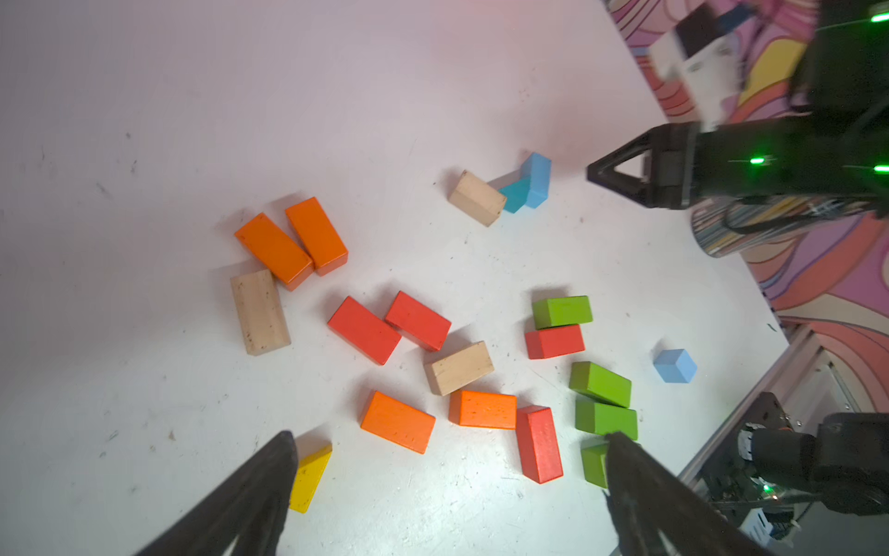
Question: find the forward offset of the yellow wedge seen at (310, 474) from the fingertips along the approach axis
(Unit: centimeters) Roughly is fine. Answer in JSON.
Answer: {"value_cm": 8}

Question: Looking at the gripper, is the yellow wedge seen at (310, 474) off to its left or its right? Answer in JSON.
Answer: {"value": "left"}

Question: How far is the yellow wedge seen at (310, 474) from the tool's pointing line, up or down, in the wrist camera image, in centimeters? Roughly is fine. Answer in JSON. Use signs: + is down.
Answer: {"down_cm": 14}

